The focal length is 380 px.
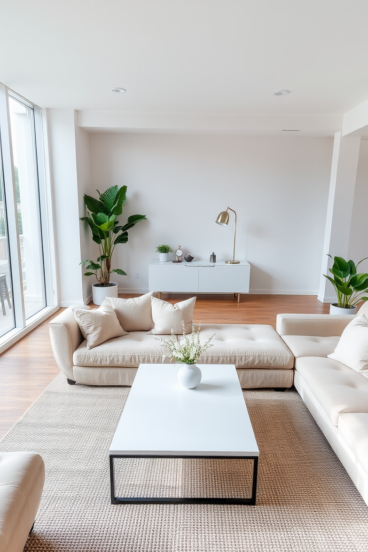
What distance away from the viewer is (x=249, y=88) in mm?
4010

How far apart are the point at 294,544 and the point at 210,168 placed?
5239 mm

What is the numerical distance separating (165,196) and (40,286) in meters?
2.35

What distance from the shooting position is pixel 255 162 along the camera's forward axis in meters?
6.01

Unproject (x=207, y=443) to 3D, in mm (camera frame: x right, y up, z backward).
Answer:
(120, -836, -1870)

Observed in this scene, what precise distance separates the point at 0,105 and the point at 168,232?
292 cm

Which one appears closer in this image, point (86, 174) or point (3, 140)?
point (3, 140)

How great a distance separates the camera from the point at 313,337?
10.8ft

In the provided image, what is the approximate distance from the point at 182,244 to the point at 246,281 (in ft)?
4.06

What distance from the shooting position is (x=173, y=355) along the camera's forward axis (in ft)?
8.16

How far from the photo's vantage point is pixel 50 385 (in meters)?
3.19

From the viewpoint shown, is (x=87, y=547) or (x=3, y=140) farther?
(x=3, y=140)

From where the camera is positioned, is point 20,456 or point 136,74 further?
point 136,74

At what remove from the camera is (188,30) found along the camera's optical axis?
2.71m

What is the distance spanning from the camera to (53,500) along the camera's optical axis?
6.41 feet

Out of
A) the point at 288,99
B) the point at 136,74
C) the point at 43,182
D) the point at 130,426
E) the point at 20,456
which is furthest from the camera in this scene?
the point at 43,182

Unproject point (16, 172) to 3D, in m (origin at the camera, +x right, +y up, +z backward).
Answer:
(-1.99, 1.23, -4.57)

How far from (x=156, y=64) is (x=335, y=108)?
2623mm

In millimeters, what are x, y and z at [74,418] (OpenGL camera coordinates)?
(-781, -1015, -2694)

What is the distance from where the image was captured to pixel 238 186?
607 cm

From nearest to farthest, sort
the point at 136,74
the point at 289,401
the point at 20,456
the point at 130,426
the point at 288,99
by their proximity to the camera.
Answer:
the point at 20,456 → the point at 130,426 → the point at 289,401 → the point at 136,74 → the point at 288,99

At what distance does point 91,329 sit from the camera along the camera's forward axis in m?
3.06

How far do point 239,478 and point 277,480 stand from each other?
0.69 feet
